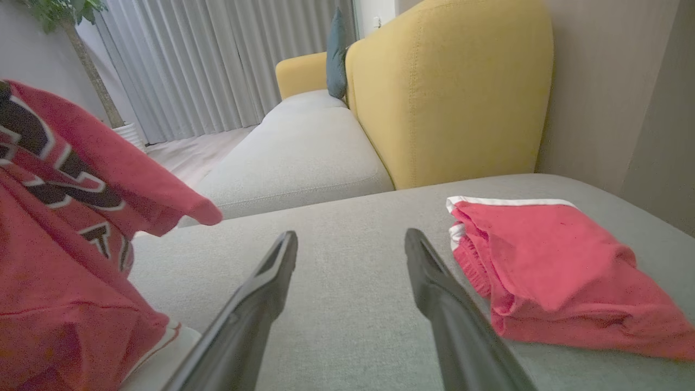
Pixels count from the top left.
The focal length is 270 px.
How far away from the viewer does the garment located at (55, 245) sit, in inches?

6.0 inches.

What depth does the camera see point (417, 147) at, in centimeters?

57.1 centimeters.

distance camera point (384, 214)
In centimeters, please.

40.2 centimeters.

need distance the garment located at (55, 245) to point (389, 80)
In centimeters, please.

62.0 centimeters.

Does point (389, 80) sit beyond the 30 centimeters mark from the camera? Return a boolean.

True

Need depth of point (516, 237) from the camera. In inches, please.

9.7 inches.

